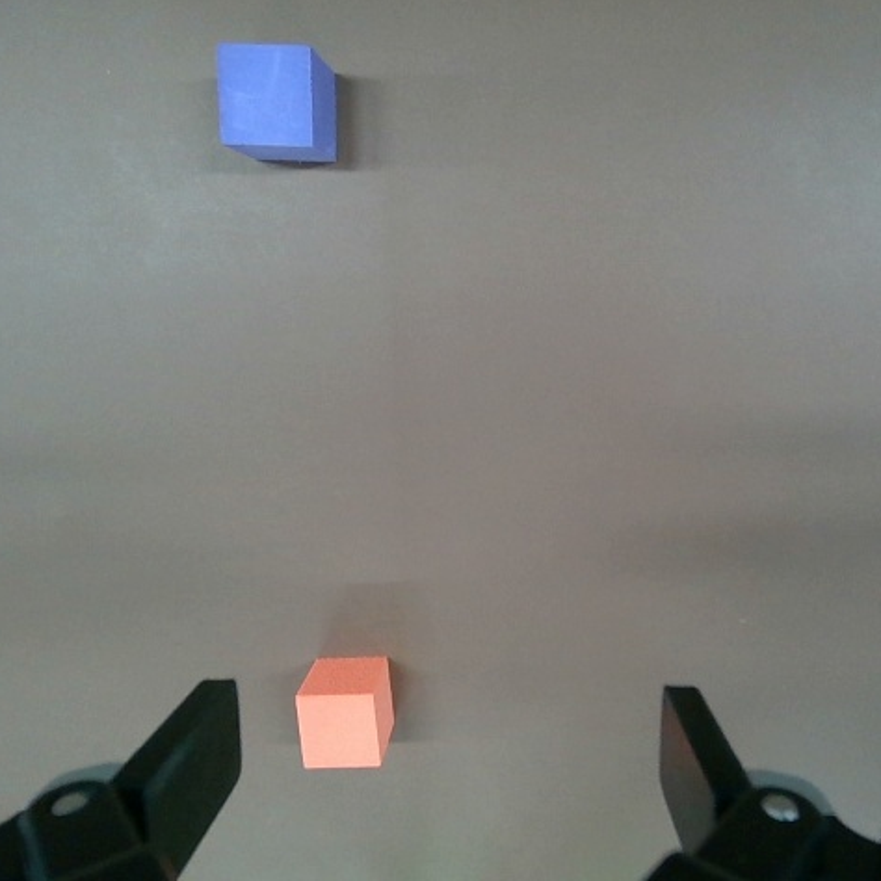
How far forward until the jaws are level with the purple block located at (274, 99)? 32 cm
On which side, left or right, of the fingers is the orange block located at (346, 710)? Left
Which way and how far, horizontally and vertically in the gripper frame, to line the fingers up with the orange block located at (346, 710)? Left 11 cm / down 19 cm
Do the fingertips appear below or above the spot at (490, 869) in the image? Above
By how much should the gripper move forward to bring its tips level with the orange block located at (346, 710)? 36 cm
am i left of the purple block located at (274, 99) Nope
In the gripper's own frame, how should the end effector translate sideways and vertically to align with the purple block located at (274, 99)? Left 13 cm / up 24 cm
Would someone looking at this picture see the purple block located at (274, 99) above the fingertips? Yep
